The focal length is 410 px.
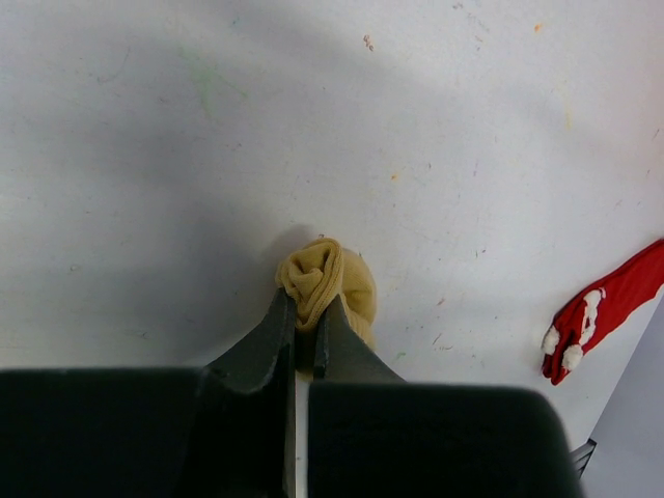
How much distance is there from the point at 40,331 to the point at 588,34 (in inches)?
11.60

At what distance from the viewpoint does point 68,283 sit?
0.121 metres

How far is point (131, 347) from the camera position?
0.139 meters

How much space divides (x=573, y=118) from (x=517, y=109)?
0.205 feet

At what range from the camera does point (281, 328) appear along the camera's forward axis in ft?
0.340

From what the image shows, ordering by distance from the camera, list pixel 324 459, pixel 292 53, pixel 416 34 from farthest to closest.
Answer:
pixel 416 34 → pixel 292 53 → pixel 324 459

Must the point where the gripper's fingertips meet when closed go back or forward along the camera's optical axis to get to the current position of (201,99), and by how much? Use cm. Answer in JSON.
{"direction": "back", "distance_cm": 2.6}

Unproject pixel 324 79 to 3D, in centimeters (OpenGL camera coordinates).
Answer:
(-0.2, 6.1, -14.4)

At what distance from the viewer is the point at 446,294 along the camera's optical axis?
0.239 metres

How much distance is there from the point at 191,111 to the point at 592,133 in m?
0.266

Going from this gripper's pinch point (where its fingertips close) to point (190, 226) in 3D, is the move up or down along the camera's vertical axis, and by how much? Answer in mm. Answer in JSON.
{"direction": "up", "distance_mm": 26}

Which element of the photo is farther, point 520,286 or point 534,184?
point 520,286

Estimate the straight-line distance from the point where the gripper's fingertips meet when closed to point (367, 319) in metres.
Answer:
0.040

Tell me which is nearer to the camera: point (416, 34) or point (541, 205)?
point (416, 34)

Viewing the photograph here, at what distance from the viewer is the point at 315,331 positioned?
102 millimetres

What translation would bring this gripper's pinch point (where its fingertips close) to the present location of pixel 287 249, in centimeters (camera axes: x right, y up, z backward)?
(-1.1, 1.9, -1.3)

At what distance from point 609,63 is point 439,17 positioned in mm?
158

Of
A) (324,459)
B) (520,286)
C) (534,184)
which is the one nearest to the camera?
(324,459)

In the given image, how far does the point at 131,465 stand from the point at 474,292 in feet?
0.824

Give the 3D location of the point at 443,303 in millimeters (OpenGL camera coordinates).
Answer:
(67, -31, -241)

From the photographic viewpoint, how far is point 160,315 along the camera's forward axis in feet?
0.464

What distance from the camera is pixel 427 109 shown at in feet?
0.583

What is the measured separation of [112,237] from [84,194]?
15 millimetres

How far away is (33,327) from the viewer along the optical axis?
4.71 inches

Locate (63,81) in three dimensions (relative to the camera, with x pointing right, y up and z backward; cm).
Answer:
(-6.8, 4.4, -10.3)

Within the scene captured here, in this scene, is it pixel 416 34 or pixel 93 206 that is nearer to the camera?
pixel 93 206

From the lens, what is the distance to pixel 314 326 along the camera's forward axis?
0.348 ft
